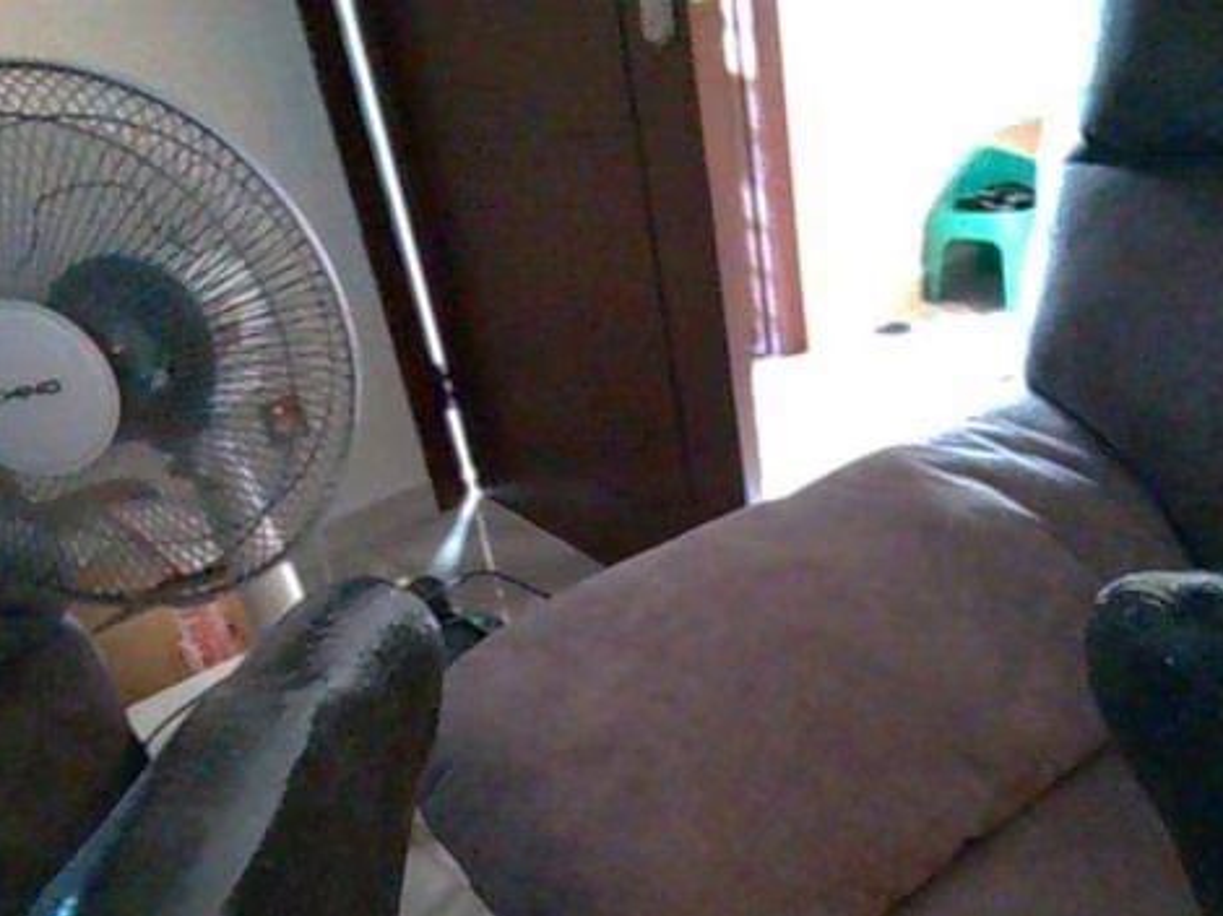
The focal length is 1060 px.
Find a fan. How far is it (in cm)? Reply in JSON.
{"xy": [92, 357], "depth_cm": 60.0}
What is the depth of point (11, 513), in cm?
71.4
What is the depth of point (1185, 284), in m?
0.713
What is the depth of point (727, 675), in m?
0.561
